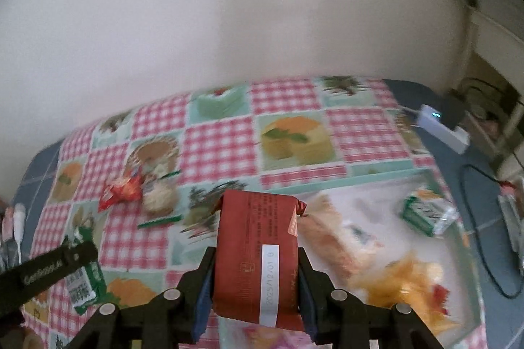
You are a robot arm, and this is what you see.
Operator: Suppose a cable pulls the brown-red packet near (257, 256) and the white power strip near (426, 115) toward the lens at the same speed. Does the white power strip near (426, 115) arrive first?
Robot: No
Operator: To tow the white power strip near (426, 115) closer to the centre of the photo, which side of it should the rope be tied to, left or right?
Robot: Left
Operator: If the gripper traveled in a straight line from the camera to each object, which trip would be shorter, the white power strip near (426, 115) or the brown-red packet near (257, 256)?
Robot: The brown-red packet
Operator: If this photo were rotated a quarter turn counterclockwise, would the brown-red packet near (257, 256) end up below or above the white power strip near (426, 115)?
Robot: Below
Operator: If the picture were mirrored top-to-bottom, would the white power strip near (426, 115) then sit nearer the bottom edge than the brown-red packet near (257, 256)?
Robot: Yes
